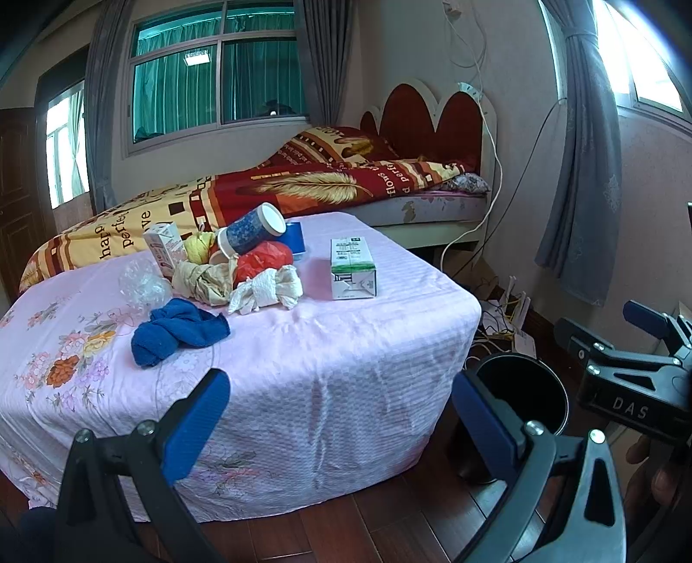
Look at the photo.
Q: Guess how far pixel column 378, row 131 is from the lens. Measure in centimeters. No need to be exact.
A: 168
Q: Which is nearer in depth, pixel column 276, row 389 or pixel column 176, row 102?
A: pixel column 276, row 389
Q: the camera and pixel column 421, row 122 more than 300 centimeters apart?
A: no
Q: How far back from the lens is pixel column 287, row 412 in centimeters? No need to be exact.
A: 26
